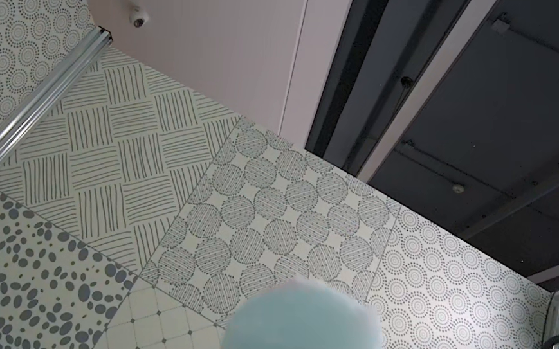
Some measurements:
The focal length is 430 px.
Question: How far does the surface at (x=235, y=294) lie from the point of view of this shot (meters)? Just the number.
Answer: 0.759

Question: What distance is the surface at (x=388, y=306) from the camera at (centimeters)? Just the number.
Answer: 78.3

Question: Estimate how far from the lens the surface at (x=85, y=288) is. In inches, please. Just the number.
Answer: 29.2

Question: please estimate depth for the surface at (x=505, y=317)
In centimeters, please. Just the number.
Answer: 80.3

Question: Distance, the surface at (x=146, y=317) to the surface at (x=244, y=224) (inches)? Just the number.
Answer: 8.5

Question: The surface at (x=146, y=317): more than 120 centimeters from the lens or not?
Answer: no

